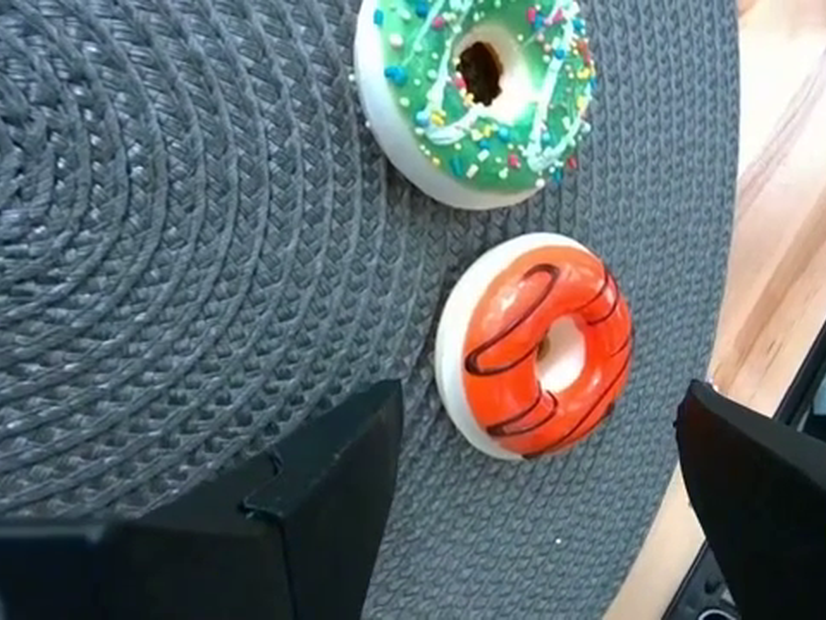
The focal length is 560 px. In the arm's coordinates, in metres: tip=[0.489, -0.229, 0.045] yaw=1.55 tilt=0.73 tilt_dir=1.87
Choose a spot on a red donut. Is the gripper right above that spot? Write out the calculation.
Red donut: pixel (537, 352)
Spot straight below the gripper: (522, 405)
Offset right in the picture ≈ 0.005 m
Offset up in the picture ≈ 0.010 m
Picture right, in the arm's axes = (cos(yaw), sin(yaw)) = (cos(1.55), sin(1.55)) = (0.021, 1.000)
Picture up, in the arm's axes = (-sin(yaw), cos(yaw)) = (-1.000, 0.021)
Move = offset right · picture right + offset up · picture up = 0.005 · (0.021, 1.000) + 0.010 · (-1.000, 0.021) = (-0.010, 0.005) m
Goal = tip + move = (0.489, -0.229) + (-0.010, 0.005) = (0.479, -0.224) m
Distance to move = √((-0.010)² + 0.005²) = 0.011 m
Lined up (within 0.02 m)? 0.011 < 0.02, so yes
